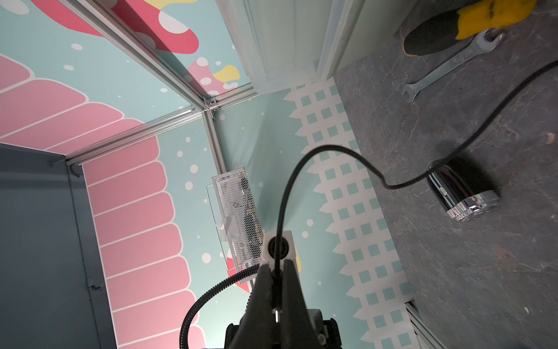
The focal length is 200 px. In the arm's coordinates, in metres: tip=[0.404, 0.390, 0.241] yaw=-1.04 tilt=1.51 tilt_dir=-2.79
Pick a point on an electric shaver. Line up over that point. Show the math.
Electric shaver: pixel (461, 196)
Going straight down, the gripper lands: right of the image
Error right in the image ~ 0.078 m (measured in the arm's xy plane; from this camera angle, the point appears left of the landing spot)
Error up in the image ~ -0.126 m
Image right, in the arm's axes = (cos(yaw), sin(yaw)) = (cos(-1.04), sin(-1.04)) = (0.506, -0.862)
Image up, in the arm's axes = (-sin(yaw), cos(yaw)) = (0.862, 0.506)
Move = error right * image right + error up * image up = 0.078 * (0.506, -0.862) + (-0.126) * (0.862, 0.506) = (-0.069, -0.131) m
Goal = tip + move = (0.404, 0.390) + (-0.069, -0.131) = (0.335, 0.259) m
Distance to move = sqrt((-0.069)**2 + (-0.131)**2) = 0.148 m
Lined up before the move (within 0.02 m)? 0.148 >= 0.02, so no
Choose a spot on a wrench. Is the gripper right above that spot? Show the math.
Wrench: pixel (450, 67)
Going straight down, the gripper lands: right of the image
Error right in the image ~ -0.051 m
Error up in the image ~ -0.158 m
Image right, in the arm's axes = (cos(yaw), sin(yaw)) = (cos(-1.04), sin(-1.04)) = (0.506, -0.862)
Image up, in the arm's axes = (-sin(yaw), cos(yaw)) = (0.862, 0.506)
Move = error right * image right + error up * image up = -0.051 * (0.506, -0.862) + (-0.158) * (0.862, 0.506) = (-0.162, -0.036) m
Goal = tip + move = (0.404, 0.390) + (-0.162, -0.036) = (0.242, 0.354) m
Distance to move = sqrt((-0.162)**2 + (-0.036)**2) = 0.166 m
Lined up (within 0.02 m)? 0.166 >= 0.02, so no
